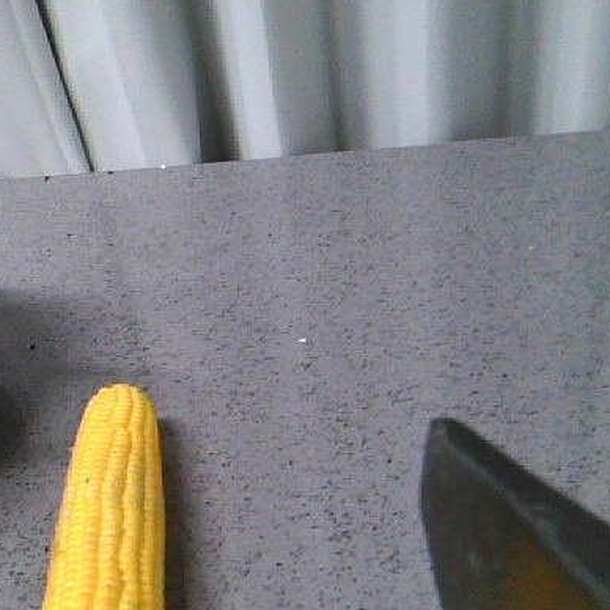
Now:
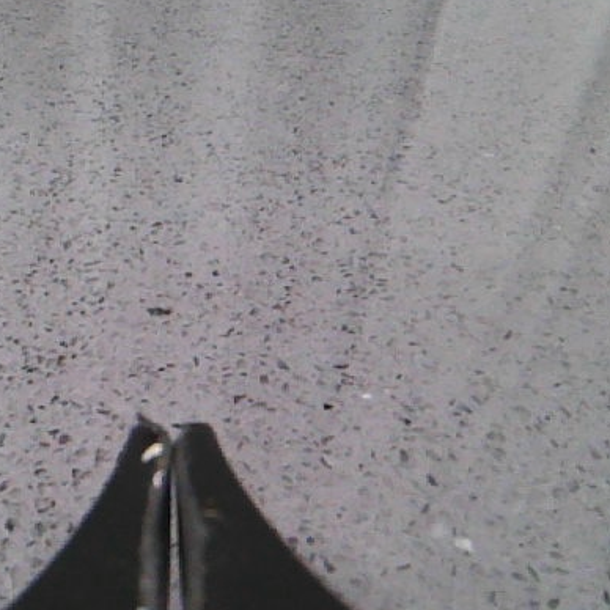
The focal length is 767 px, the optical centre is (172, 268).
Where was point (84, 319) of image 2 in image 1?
out of view
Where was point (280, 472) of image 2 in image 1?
out of view
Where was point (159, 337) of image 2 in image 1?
out of view
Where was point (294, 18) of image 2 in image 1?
[480, 357]
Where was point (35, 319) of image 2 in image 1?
out of view
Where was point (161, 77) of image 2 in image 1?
[374, 467]
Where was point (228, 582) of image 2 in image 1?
on the gripper
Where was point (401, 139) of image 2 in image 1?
hidden
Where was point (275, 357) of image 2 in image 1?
out of view
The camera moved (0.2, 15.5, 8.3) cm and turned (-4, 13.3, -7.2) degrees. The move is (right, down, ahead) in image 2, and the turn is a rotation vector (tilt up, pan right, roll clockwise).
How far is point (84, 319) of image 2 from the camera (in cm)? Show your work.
In image 1: out of view, so can't triangulate
Depth by eye ~ 19.8 cm
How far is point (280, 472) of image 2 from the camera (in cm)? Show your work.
In image 1: out of view, so can't triangulate
Depth by eye ~ 16.4 cm
